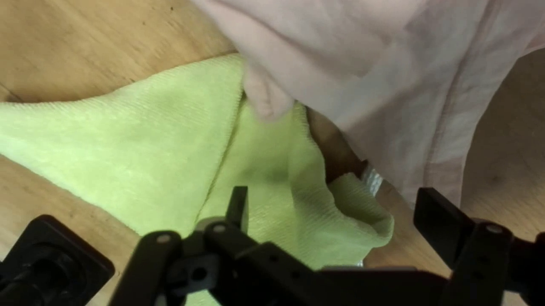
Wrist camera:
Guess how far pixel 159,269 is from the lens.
92 millimetres.
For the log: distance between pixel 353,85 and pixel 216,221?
92 millimetres.
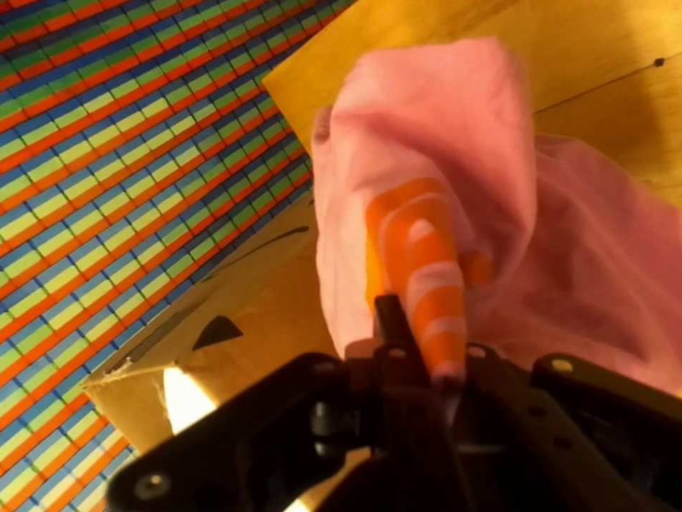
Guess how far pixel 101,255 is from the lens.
652 millimetres.
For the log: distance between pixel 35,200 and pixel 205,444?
626 millimetres.
